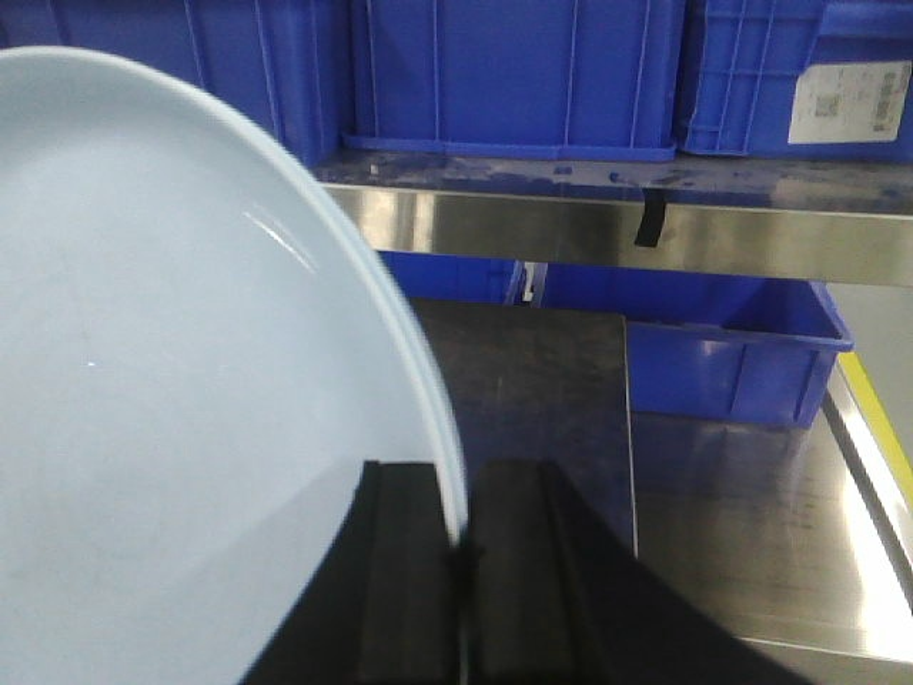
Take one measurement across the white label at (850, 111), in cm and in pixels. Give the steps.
True size ≈ 7.6 cm
Endpoints: (849, 63), (851, 143)
Size in the image = sqrt((851 - 849)^2 + (143 - 63)^2) = 80 px
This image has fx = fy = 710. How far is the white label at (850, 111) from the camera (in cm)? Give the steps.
Depth = focal length * true size / size in the image = 710 * 7.6 / 80 = 67.5 cm
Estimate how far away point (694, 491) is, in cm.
102.3
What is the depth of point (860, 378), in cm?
174.9
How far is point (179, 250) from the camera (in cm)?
15.0
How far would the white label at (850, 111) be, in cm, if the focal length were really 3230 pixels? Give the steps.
Depth = focal length * true size / size in the image = 3230 * 7.6 / 80 = 306.9 cm
